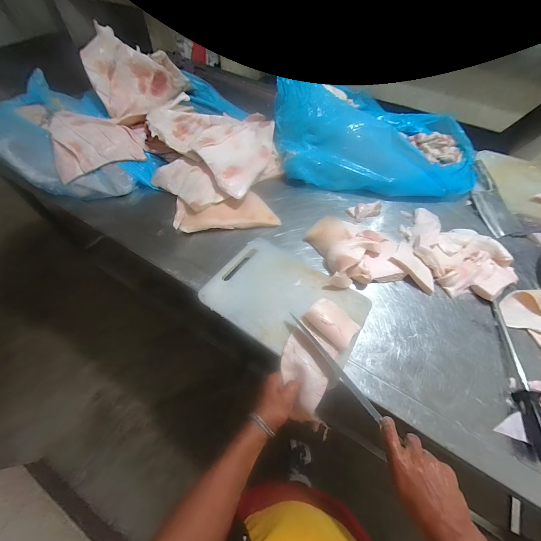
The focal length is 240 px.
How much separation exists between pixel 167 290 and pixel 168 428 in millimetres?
850

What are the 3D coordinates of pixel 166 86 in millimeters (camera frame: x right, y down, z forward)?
(-422, -747, 985)

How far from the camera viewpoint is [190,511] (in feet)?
1.006

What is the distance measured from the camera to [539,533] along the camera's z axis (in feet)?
3.204

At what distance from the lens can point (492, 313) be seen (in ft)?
1.925

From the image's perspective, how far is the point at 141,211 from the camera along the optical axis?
2.542 feet

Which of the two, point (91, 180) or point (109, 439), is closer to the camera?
point (91, 180)

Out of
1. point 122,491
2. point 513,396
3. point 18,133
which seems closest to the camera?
point 513,396

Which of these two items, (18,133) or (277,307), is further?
(18,133)

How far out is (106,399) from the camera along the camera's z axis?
1.172 metres

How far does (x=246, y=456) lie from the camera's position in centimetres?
36.4

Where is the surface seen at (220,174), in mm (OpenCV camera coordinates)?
(-143, -276, 697)

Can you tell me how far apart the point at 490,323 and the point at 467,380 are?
170 millimetres

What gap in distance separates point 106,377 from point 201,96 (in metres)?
1.496

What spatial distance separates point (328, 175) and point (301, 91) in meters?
0.285

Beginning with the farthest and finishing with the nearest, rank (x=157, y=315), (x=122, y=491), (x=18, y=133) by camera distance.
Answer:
(x=157, y=315) > (x=122, y=491) > (x=18, y=133)

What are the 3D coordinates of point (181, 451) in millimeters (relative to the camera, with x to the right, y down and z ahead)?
(-373, 764, 1021)

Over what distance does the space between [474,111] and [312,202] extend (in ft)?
6.781

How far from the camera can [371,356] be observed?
51.9 centimetres

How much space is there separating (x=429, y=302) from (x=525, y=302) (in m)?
0.207

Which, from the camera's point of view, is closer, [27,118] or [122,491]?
[27,118]

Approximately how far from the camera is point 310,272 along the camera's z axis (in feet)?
2.003

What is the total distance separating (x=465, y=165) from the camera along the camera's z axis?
2.743ft
